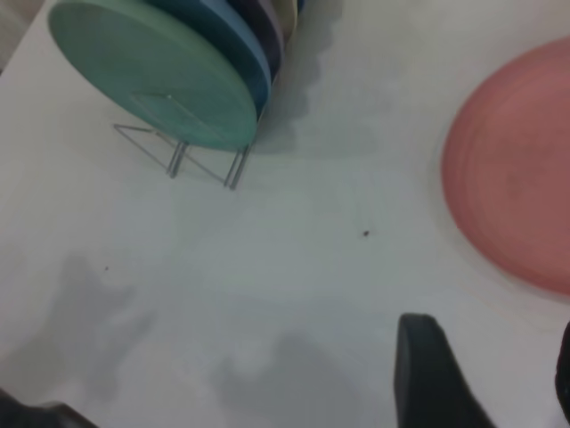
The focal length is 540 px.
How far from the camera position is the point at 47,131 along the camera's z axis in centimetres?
73.0

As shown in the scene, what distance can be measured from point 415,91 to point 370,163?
77 mm

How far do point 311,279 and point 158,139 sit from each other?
271 mm

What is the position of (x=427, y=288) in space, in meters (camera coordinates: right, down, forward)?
(0.110, 0.052, 0.405)

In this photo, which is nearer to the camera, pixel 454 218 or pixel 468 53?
pixel 454 218

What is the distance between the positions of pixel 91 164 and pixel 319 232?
331 millimetres

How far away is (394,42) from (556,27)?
13.7 cm

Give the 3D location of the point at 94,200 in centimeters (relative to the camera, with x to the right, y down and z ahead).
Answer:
(-21.3, -2.1, 62.7)

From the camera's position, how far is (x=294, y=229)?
48.3 cm

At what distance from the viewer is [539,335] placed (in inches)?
14.11

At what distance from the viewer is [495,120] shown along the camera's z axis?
429mm

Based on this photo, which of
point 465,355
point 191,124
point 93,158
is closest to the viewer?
point 465,355

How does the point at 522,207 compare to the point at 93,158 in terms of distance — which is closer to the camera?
the point at 522,207

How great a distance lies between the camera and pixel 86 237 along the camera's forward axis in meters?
0.607

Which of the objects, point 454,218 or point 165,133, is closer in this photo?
point 454,218

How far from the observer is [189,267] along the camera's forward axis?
1.708 feet

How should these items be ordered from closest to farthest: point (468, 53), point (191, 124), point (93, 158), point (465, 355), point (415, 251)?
point (465, 355) → point (415, 251) → point (468, 53) → point (191, 124) → point (93, 158)

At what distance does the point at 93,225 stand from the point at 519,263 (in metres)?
0.442

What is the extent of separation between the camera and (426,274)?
0.410 meters

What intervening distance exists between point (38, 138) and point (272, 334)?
1.544 ft

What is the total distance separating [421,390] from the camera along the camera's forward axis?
8.9 cm

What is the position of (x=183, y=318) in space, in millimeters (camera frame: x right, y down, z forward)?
(-90, 92, 500)

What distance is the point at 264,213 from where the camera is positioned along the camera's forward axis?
505 millimetres
